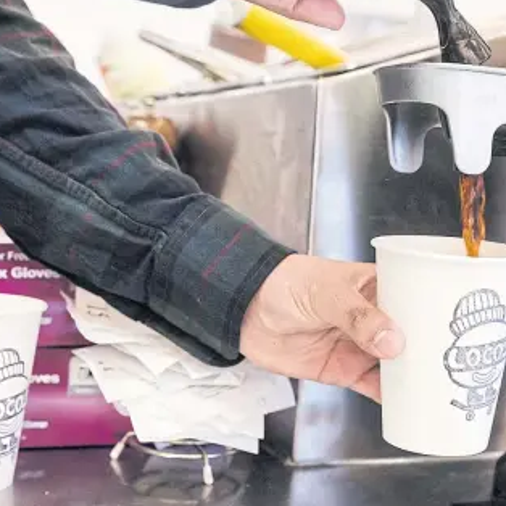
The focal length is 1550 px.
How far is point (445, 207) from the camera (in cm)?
99.1
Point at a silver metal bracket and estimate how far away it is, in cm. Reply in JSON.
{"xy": [498, 108], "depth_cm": 78.0}
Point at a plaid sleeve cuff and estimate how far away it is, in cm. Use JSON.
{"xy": [211, 273], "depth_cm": 91.8}
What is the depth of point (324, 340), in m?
0.924
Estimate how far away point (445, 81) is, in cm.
77.2
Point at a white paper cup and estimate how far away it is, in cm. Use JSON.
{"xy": [445, 339], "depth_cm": 77.5}
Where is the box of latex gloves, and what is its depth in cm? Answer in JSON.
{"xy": [2, 277], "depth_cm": 101.7}
